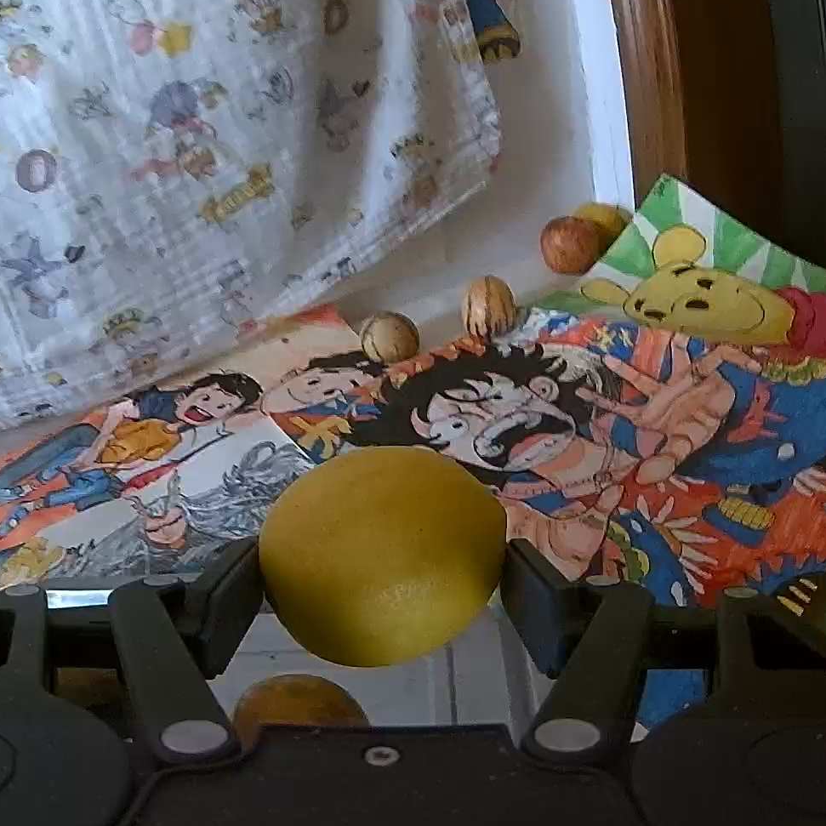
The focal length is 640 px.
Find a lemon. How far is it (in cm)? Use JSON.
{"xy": [382, 552], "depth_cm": 11.9}
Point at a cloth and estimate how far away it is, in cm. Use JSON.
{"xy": [51, 103], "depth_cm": 41.3}
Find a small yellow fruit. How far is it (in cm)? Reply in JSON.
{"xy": [287, 698], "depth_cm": 22.2}
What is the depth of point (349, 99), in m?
0.55
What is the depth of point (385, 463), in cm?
13.2
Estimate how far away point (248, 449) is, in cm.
46.0
